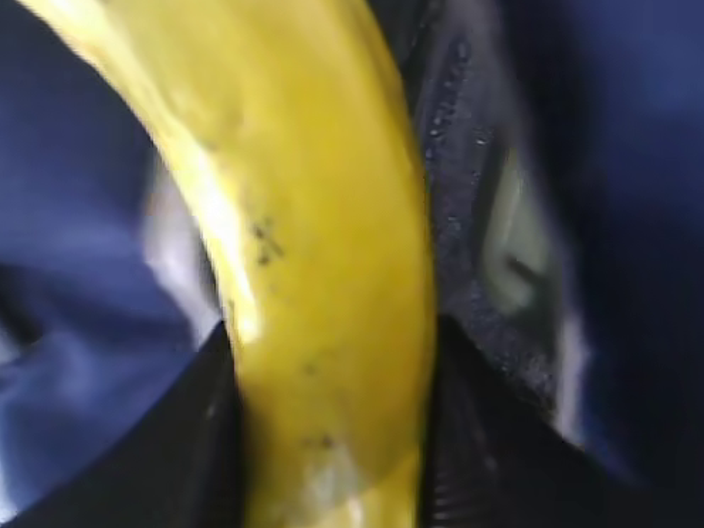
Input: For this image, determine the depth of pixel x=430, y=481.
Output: 10.0 cm
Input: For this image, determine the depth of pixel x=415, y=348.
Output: 9.5 cm
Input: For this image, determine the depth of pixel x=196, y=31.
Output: 7.8 cm
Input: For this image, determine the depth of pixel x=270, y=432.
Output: 9.4 cm
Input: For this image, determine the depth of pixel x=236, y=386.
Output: 9.4 cm
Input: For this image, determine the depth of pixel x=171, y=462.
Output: 7.6 cm
